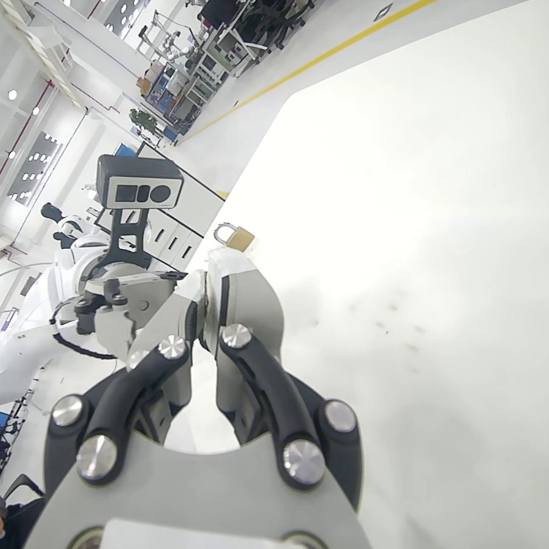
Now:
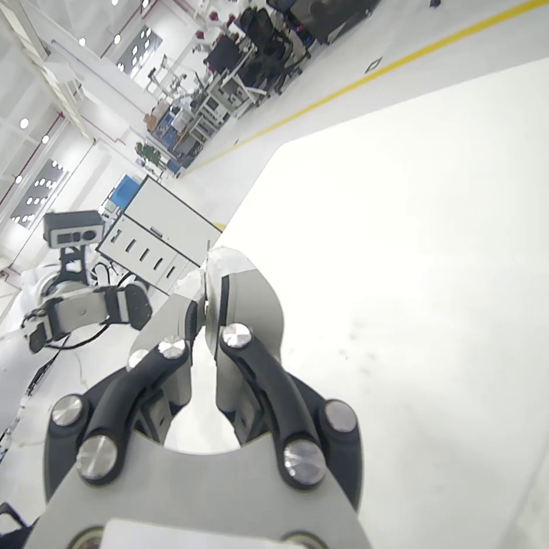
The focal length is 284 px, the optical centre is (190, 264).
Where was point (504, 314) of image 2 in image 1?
out of view
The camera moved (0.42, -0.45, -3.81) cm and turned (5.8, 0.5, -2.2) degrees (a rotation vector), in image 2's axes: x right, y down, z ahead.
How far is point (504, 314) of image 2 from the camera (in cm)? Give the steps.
Same point in image 1: out of view, so can't triangulate
Depth by eye: about 18.0 cm
